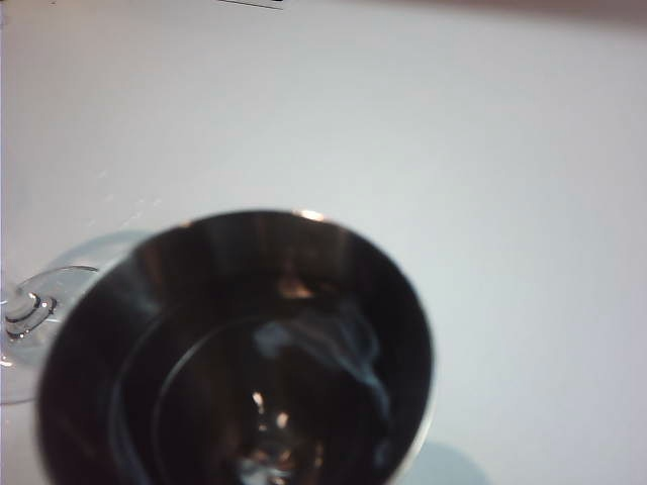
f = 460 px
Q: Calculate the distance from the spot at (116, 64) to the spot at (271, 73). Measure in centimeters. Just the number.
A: 16.0
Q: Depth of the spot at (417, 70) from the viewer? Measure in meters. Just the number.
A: 0.350
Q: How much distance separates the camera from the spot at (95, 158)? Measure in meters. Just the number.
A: 0.322
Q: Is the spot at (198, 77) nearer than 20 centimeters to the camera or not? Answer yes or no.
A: No.
